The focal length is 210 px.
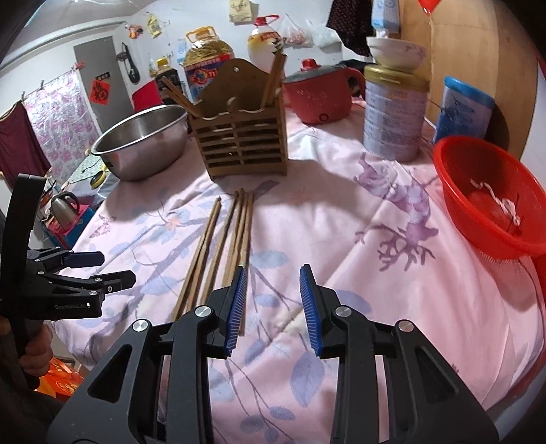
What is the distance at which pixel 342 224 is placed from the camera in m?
0.26

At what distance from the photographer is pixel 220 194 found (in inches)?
13.25

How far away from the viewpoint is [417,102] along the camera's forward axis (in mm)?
255

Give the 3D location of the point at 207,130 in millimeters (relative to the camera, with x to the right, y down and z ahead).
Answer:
(-105, -140, 302)

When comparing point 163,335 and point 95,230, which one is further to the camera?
point 95,230

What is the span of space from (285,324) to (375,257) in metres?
0.13

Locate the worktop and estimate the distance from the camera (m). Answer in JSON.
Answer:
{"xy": [358, 239], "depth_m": 0.240}

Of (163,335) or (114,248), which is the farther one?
(114,248)

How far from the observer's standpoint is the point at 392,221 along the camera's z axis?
0.822 ft

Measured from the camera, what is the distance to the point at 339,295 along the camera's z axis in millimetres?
196

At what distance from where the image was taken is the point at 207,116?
12.68 inches

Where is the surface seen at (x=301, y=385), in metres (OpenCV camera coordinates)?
(0.024, 0.142, 0.137)

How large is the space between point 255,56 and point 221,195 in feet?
1.44

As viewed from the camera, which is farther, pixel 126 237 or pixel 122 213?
pixel 122 213

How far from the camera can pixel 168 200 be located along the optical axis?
34.7cm

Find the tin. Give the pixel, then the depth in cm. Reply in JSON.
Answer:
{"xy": [392, 116], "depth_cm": 29.2}

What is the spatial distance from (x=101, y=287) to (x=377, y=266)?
273 millimetres

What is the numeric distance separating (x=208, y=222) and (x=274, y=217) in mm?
95

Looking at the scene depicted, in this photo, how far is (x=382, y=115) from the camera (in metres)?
0.30
